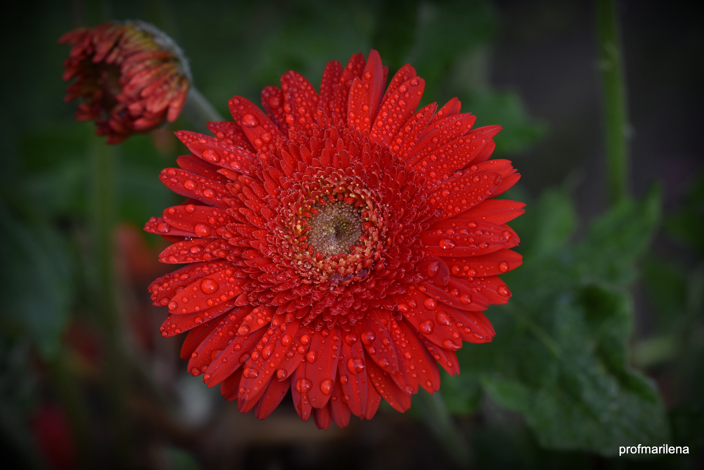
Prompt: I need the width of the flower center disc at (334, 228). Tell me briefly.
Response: 1.6 centimeters

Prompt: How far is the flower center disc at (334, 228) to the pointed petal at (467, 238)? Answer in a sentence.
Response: My estimate is 5.5 centimeters.

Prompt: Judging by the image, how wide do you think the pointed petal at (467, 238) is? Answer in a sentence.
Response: That'd be about 0.9 centimeters.

